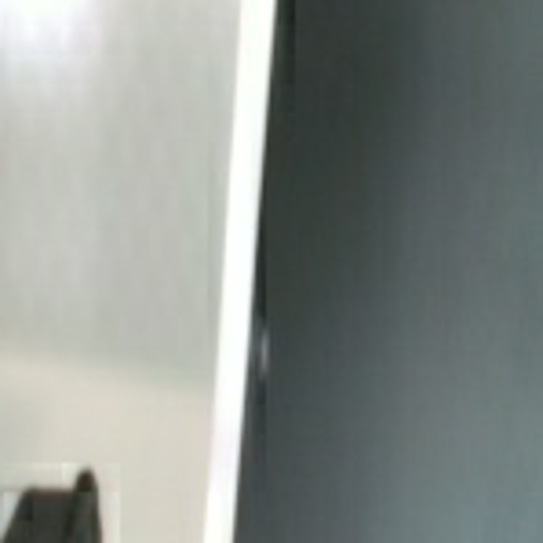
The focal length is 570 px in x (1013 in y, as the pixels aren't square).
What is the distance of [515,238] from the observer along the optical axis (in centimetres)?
13.7

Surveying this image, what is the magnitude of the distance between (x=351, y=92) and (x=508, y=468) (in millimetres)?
70

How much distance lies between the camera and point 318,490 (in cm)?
15.0

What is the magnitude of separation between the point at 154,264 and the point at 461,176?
0.248 feet

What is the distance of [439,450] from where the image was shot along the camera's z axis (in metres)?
0.148

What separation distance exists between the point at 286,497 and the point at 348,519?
1.7 cm

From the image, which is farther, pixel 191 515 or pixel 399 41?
pixel 191 515

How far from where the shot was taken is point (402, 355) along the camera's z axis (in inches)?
5.63

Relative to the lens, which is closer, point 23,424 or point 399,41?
point 399,41

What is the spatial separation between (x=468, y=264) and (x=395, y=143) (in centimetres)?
2.5

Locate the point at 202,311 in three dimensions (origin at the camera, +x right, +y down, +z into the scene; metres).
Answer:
(-0.017, 0.006, 0.146)

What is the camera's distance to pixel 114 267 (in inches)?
5.70

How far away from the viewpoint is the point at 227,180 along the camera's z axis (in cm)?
14.0

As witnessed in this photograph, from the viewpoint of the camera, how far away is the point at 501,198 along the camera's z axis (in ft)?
0.445

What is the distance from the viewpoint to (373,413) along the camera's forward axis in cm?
14.6

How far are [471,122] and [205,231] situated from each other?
65 millimetres

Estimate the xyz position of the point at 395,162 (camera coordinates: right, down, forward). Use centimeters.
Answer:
(2.9, -1.5, 13.5)

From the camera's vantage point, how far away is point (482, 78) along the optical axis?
0.130m

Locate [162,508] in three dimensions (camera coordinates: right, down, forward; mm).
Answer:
(-29, 35, 157)
